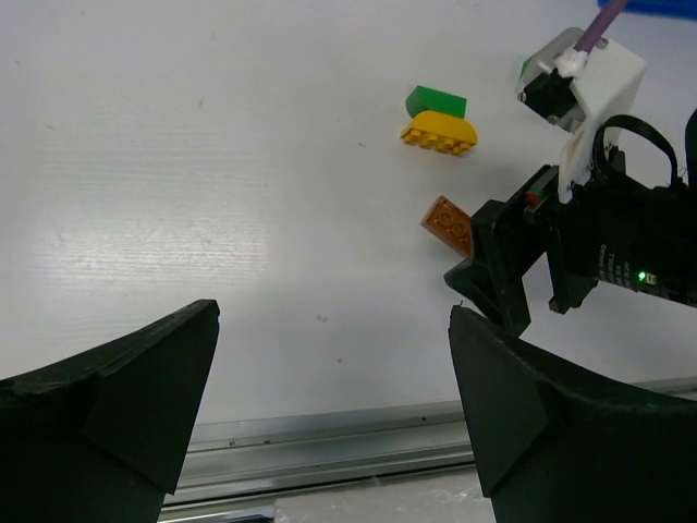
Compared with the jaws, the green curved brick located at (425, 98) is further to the right in the image.
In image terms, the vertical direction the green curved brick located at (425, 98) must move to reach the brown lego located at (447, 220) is down.
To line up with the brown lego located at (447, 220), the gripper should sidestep right.
